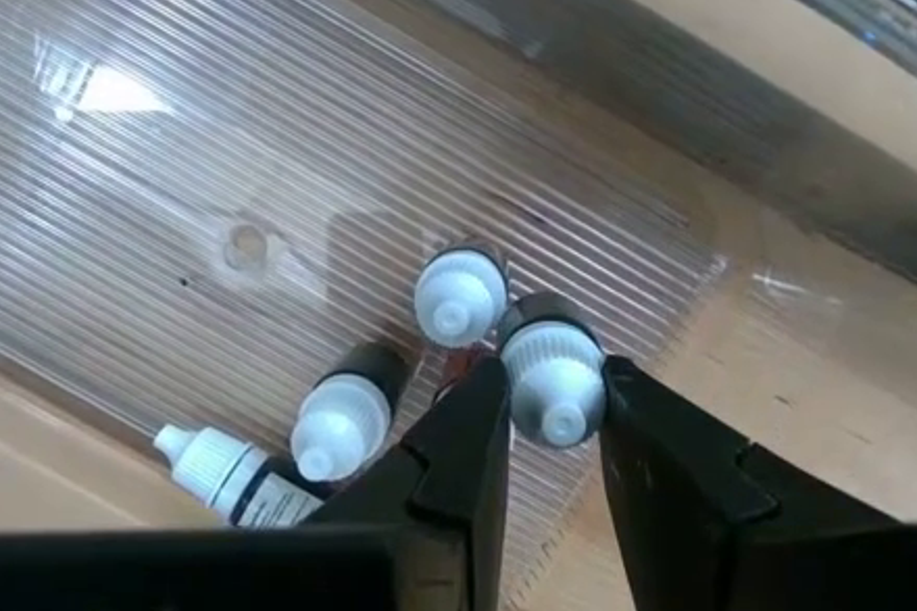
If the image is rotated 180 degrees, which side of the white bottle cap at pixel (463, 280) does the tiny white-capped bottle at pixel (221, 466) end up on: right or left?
right
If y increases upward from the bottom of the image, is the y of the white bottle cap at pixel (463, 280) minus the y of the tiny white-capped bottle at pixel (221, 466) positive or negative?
positive
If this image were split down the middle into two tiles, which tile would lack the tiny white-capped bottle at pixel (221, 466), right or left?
right
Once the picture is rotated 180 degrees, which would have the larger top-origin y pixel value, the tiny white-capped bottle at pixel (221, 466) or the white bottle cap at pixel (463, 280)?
the white bottle cap
